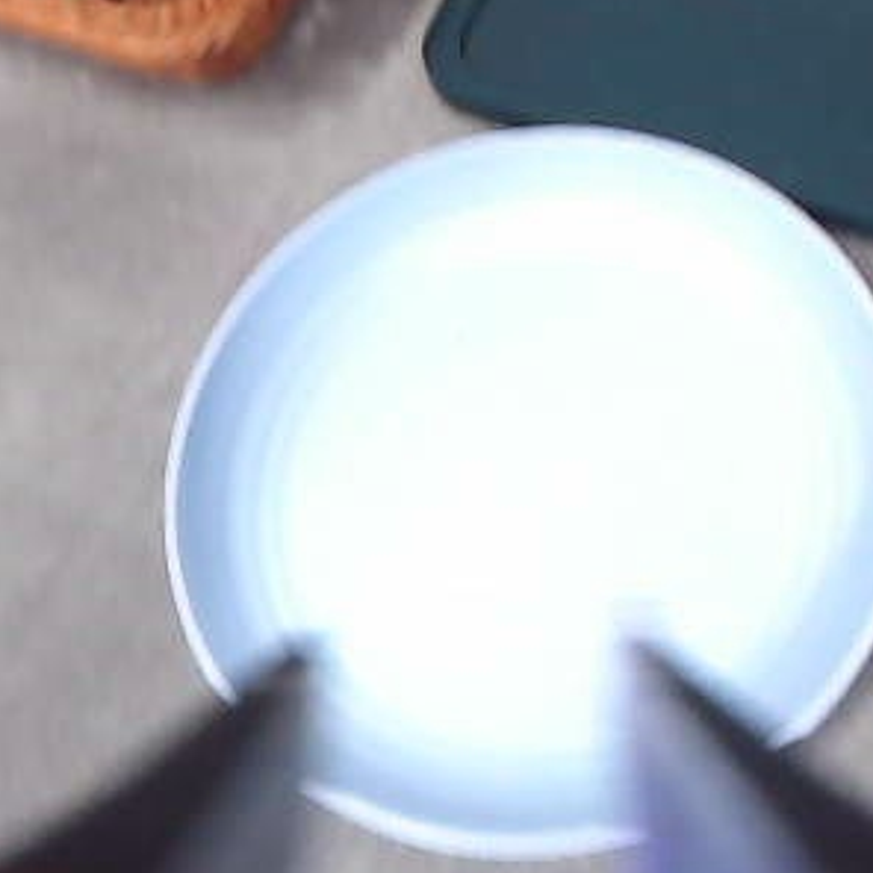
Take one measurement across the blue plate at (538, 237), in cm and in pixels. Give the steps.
Actual span ~ 20.2 cm
Edges: (211, 682), (867, 286)
Span in the image = sqrt((867 - 211)**2 + (682 - 286)**2) = 766 px
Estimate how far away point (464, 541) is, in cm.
36.7
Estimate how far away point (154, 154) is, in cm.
44.2
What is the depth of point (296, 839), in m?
0.115
